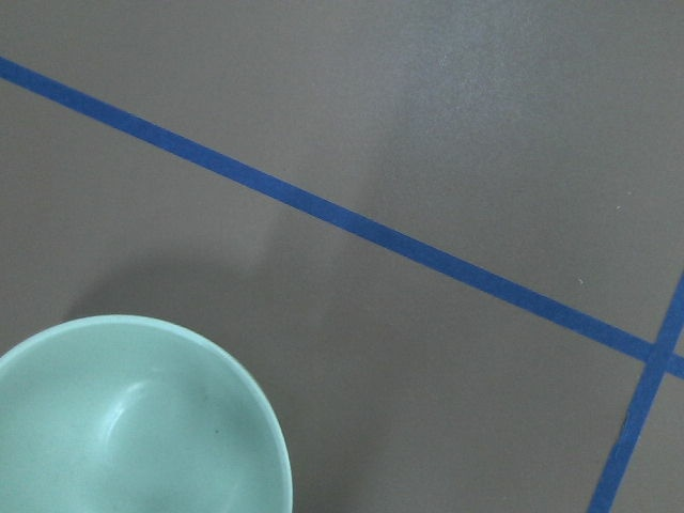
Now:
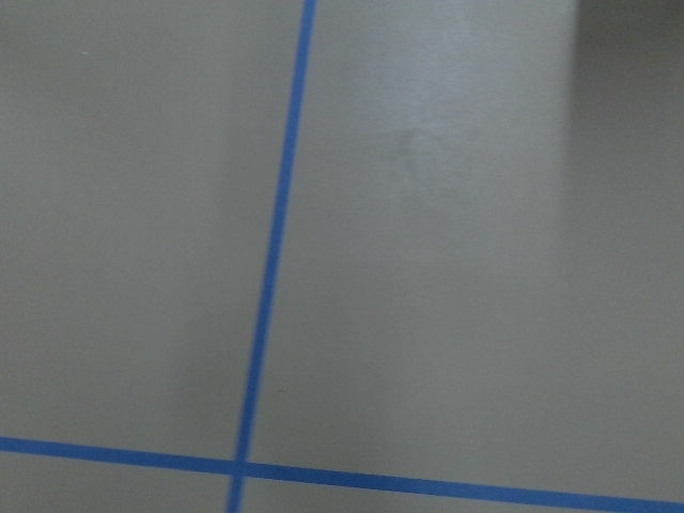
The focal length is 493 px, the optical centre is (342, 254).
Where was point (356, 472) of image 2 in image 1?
[53, 77]
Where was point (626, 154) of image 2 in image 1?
out of view
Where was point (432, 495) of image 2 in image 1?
[139, 137]
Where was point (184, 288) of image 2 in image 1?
out of view
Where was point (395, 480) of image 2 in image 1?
[100, 104]
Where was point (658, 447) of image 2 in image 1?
[456, 180]
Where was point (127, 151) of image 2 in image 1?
out of view
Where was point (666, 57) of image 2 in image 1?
out of view
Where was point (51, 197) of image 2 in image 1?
out of view
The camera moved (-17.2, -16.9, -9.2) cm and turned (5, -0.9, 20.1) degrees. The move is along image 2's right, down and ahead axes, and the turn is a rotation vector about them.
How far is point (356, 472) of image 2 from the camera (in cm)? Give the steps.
Match in image 1: (53, 77)
Lens distortion: small
Corrected for the turn = (53, 77) rotated by (-5, 0.9, -20.1) degrees = (34, 229)
Shift in x = 34 - 356 = -322 px
Pixels from centre = 34 - 342 = -308 px
Depth = (focal length * move right - pixels from centre * move ahead) / shift = (493 * (-17.2) - (-308) * (-9.2)) / (-322) = (-8479.6 - 2833.6) / (-322) = -11313.2 / (-322) = 35.1 cm
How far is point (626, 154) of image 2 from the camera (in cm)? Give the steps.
Match in image 1: out of view, so can't triangulate
Estimated depth: about 37.2 cm
